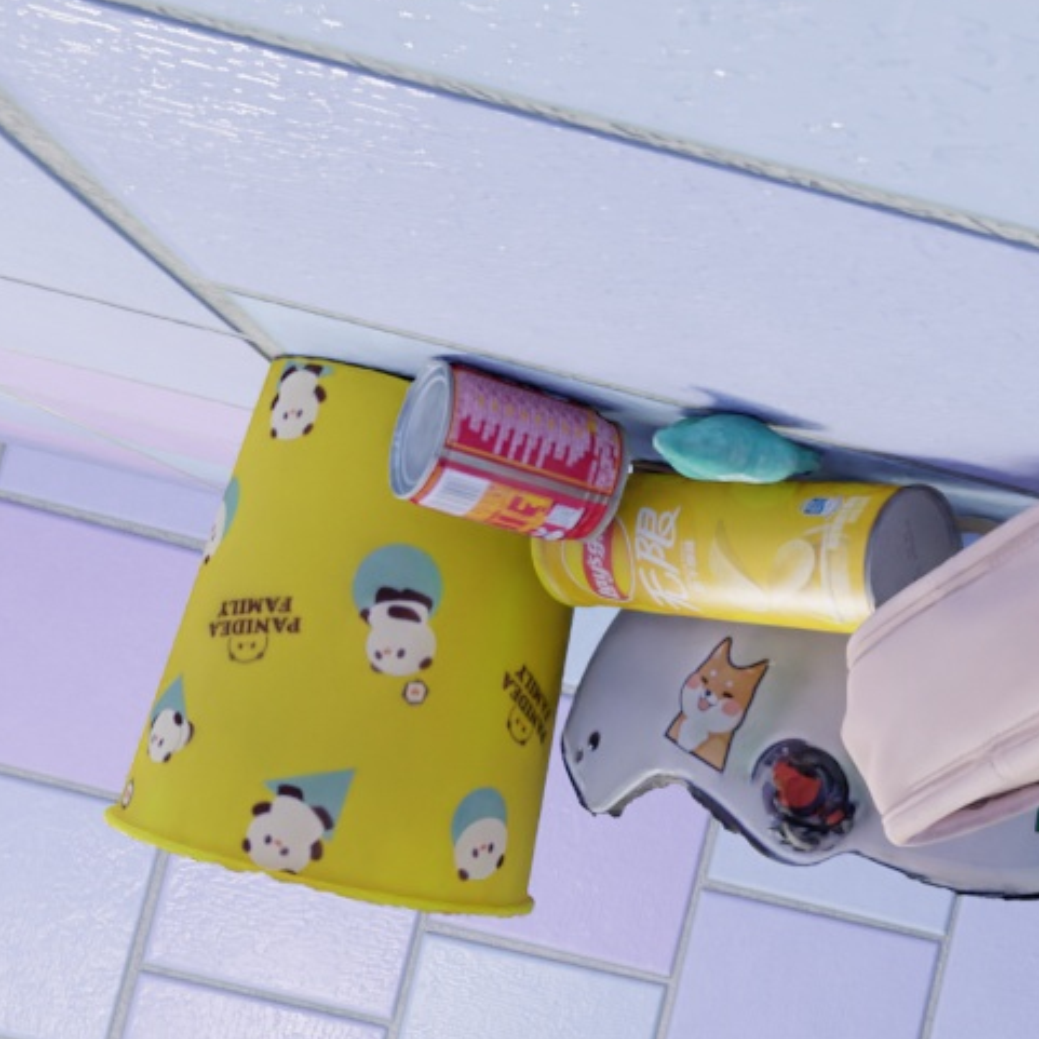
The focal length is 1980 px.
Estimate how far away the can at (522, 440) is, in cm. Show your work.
Opposite edges: (395, 420), (620, 494)
Physical span across the view ~ 10.8 cm
Apparent span = sqrt((620 - 395)**2 + (494 - 420)**2) = 237 px
Distance from the camera = focal length * physical span / apparent span = 1980 * 10.8 / 237 = 90.2 cm
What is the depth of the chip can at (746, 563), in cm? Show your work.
Opposite edges: (531, 539), (936, 566)
Physical span across the view ~ 19.0 cm
Apparent span = sqrt((936 - 531)**2 + (566 - 539)**2) = 406 px
Distance from the camera = focal length * physical span / apparent span = 1980 * 19.0 / 406 = 92.7 cm
